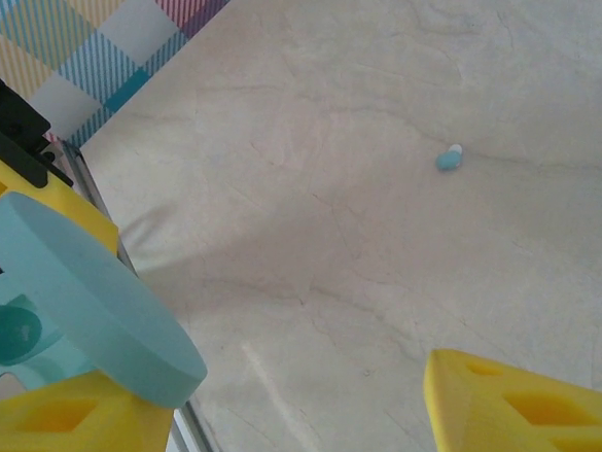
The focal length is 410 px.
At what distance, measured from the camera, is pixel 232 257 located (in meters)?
0.448

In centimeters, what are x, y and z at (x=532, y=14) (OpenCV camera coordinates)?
(23.0, -21.0, 40.0)

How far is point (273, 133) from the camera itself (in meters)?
0.479

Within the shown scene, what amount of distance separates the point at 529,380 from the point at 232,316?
1.232 ft

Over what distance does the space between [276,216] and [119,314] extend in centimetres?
36.8

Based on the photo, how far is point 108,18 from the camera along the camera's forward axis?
559 mm

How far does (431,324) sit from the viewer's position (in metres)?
0.350

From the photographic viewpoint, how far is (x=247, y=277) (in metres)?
0.433

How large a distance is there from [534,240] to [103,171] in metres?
0.544

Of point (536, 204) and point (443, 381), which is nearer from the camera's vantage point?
point (443, 381)

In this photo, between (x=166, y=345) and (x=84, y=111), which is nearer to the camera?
(x=166, y=345)

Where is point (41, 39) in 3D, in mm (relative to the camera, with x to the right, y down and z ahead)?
(-350, -251, 529)

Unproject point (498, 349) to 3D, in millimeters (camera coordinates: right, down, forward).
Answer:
(158, 99, 326)

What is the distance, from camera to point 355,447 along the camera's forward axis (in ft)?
1.128

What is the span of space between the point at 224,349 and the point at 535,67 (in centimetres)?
41.2

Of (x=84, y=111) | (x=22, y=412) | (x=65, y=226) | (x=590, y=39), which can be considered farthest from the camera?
(x=84, y=111)

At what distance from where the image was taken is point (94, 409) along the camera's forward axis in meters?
0.067

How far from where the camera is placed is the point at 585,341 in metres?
0.306

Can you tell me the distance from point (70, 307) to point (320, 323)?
33.3cm

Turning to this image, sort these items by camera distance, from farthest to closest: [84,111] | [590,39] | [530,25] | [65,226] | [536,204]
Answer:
[84,111] → [530,25] → [590,39] → [536,204] → [65,226]

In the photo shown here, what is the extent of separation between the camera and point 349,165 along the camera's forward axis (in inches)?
16.81

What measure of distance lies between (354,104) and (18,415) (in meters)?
0.430
